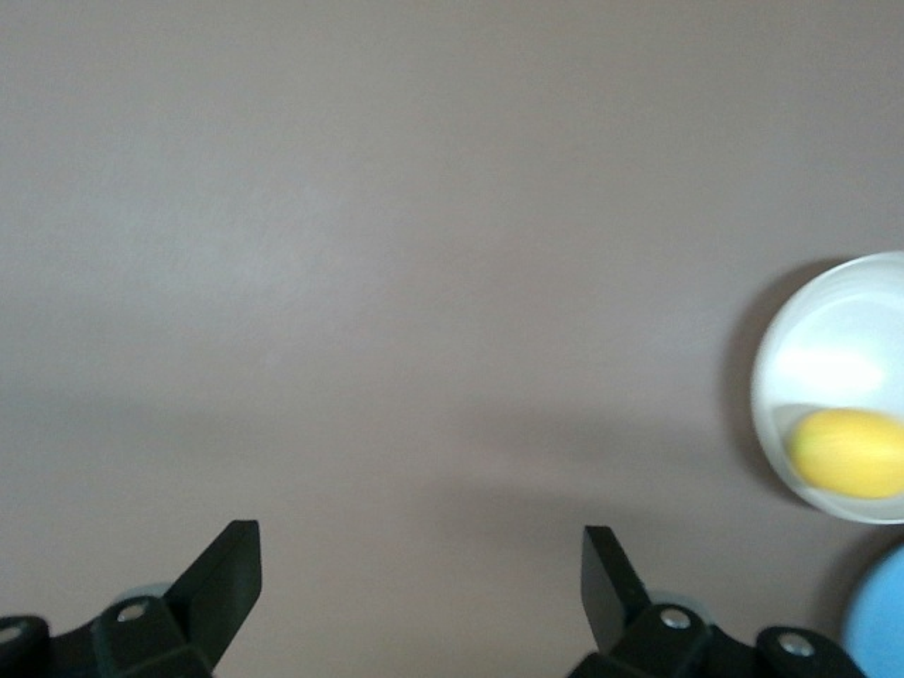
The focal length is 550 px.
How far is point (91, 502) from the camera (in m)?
0.403
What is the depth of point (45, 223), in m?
0.396
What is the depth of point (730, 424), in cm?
41.9
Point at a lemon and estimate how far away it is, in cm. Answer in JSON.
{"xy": [849, 452], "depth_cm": 36.4}
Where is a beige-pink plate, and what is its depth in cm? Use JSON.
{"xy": [834, 332], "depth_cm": 41.6}
